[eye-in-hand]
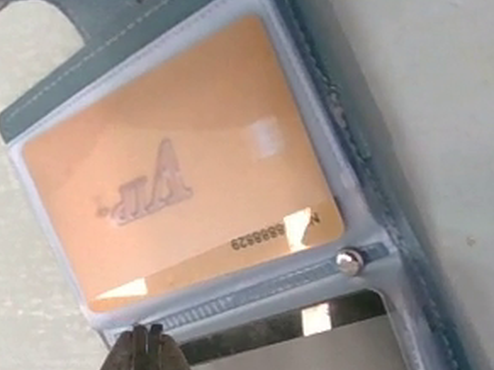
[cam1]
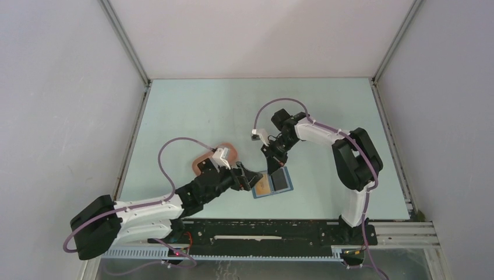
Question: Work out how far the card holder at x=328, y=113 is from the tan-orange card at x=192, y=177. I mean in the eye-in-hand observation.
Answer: ~1.5 inches

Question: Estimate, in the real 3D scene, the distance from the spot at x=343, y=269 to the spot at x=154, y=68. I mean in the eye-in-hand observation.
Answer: Estimated: 2.6 inches.

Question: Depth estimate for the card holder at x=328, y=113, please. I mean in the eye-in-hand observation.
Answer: That's 6.6 inches.

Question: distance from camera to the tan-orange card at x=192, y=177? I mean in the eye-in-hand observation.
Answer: That's 7.2 inches.

